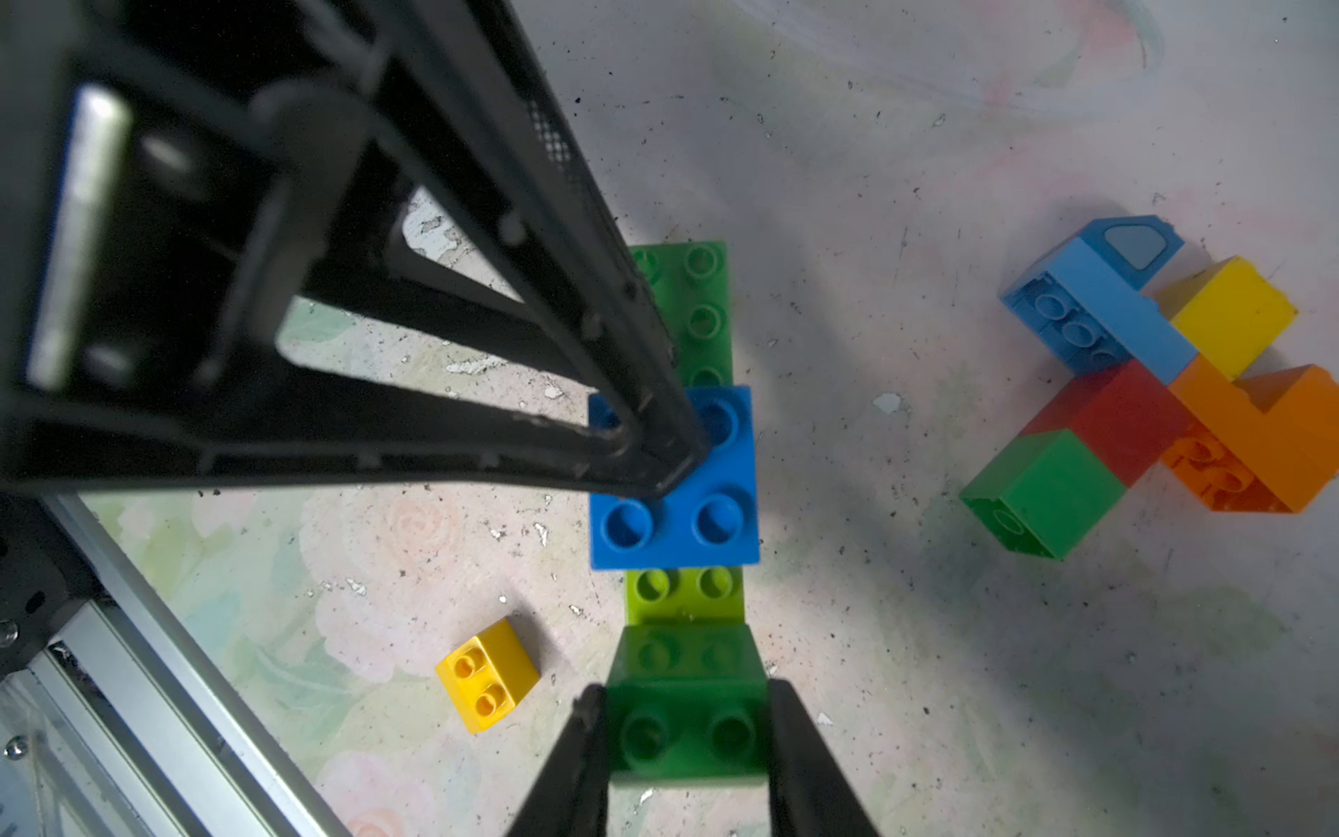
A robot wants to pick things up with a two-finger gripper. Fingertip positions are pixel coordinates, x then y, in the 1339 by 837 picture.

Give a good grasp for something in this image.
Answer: [[442, 710], [537, 636]]

